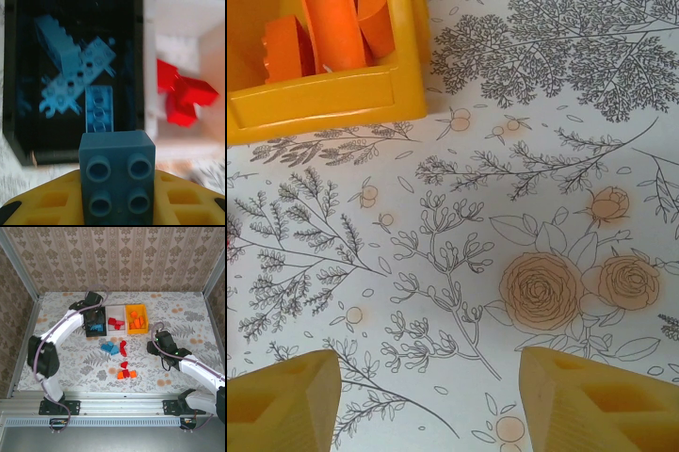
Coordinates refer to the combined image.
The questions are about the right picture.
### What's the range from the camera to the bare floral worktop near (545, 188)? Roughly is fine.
about 20cm

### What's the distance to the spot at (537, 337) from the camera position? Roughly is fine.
about 18cm

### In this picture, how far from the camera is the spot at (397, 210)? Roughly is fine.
about 21cm

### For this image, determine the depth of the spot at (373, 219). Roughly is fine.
about 21cm

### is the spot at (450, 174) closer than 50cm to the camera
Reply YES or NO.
YES

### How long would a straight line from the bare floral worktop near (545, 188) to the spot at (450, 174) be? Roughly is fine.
about 5cm

